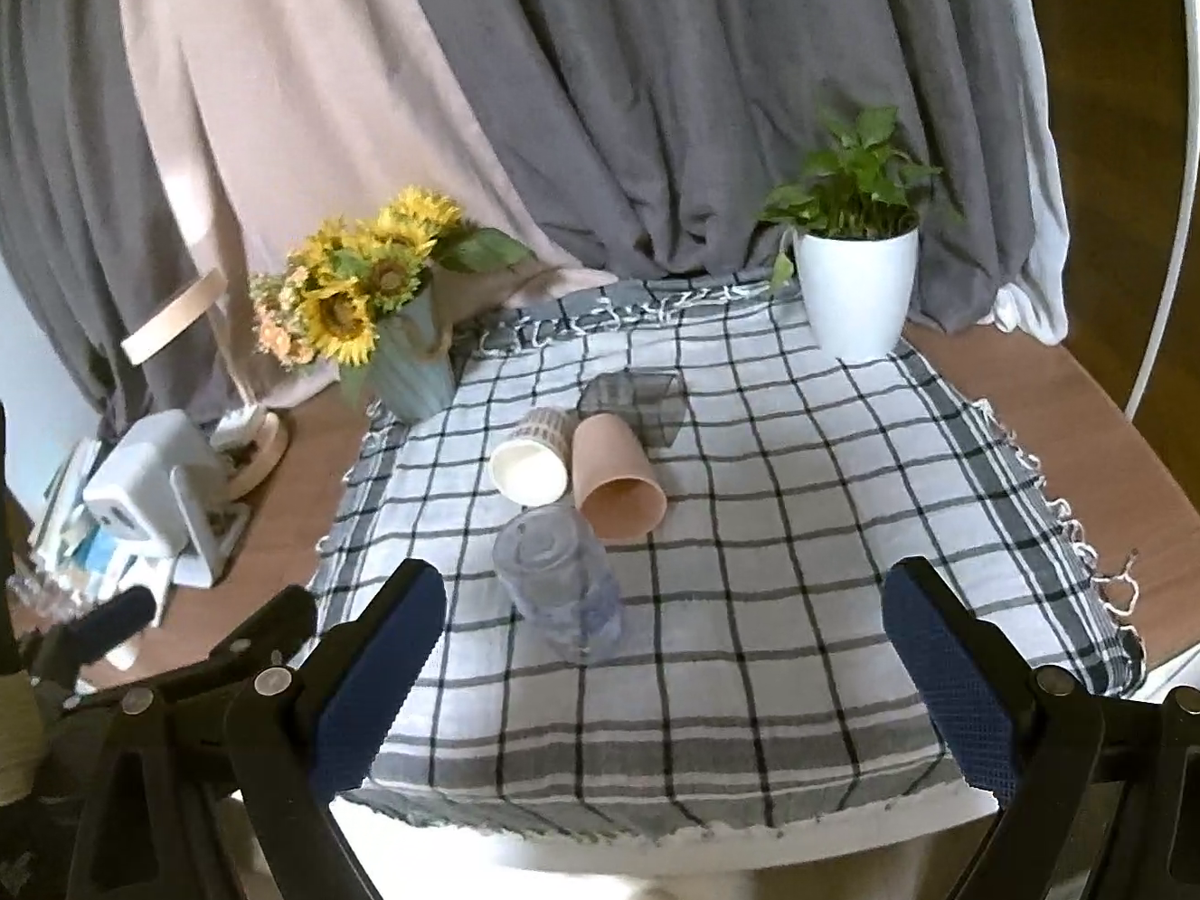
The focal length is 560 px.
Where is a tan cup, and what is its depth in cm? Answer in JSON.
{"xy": [621, 501], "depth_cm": 48.2}
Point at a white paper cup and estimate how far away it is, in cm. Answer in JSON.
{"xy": [531, 460], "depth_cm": 49.7}
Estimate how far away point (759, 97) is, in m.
0.628
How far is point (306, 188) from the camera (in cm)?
59.6
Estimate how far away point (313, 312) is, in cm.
49.2
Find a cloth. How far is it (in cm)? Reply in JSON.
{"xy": [757, 696], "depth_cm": 33.9}
